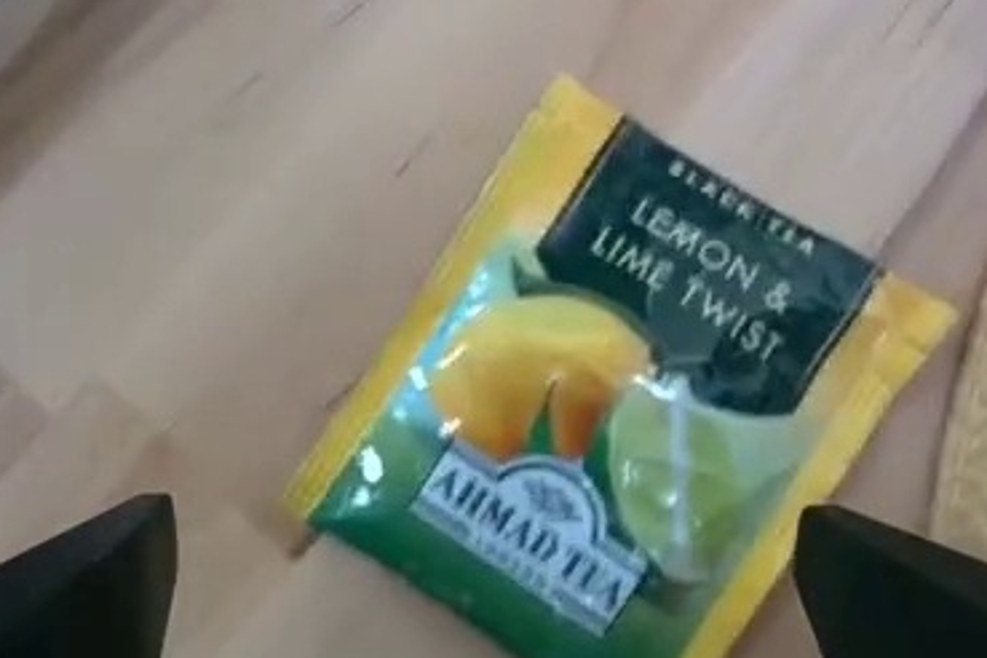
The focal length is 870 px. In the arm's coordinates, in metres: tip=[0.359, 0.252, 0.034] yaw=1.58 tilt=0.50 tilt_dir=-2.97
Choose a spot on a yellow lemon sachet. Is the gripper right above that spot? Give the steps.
Yellow lemon sachet: at (611, 407)
Going straight down, the gripper lands at: (499, 535)
Gap right in the image ≈ 0.015 m
Gap up in the image ≈ 0.018 m
Image right, in the arm's axes = (cos(yaw), sin(yaw)) = (cos(1.58), sin(1.58)) = (-0.009, 1.000)
Image up, in the arm's axes = (-sin(yaw), cos(yaw)) = (-1.000, -0.009)
Move = gap right · image right + gap up · image up = 0.015 · (-0.009, 1.000) + 0.018 · (-1.000, -0.009) = (-0.018, 0.015) m
Target = tip + move = (0.359, 0.252) + (-0.018, 0.015) = (0.341, 0.267) m
Length of the move = √((-0.018)² + 0.015²) = 0.023 m
Lined up (within 0.02 m)? 0.023 ≥ 0.02, so no
